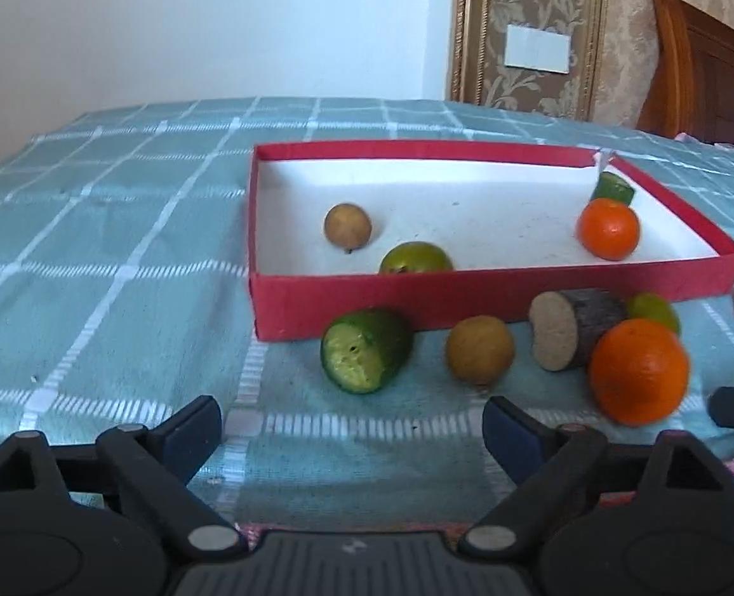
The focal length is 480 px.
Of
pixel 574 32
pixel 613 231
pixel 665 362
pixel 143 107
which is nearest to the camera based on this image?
pixel 665 362

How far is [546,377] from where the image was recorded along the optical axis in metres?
0.195

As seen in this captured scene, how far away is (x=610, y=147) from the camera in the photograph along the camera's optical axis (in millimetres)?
548

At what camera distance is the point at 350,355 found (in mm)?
176

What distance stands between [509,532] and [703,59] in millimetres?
1449

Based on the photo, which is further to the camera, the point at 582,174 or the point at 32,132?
the point at 32,132

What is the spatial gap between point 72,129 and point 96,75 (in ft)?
0.923

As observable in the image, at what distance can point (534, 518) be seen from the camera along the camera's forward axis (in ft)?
0.217

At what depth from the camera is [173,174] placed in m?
0.372

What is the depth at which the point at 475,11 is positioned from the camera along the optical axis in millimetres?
769

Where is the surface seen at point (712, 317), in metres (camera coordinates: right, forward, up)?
(0.217, 0.239, -0.013)

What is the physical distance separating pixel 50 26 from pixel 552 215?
0.884 meters

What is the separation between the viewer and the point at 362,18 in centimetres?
80.3

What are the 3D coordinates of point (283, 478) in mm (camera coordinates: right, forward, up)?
(-28, 148, -60)

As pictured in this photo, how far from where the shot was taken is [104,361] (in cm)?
18.6

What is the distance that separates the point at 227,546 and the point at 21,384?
0.553 feet

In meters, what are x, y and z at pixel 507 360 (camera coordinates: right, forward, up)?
(0.055, 0.178, -0.024)

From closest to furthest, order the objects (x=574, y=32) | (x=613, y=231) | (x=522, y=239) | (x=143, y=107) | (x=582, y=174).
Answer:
(x=613, y=231)
(x=522, y=239)
(x=582, y=174)
(x=143, y=107)
(x=574, y=32)

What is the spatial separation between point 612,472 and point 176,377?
6.39 inches

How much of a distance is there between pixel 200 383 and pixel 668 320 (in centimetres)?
20.9

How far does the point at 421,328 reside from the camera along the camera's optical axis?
0.694ft

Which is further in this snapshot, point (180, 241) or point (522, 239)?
point (522, 239)

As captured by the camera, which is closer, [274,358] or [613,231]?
[274,358]
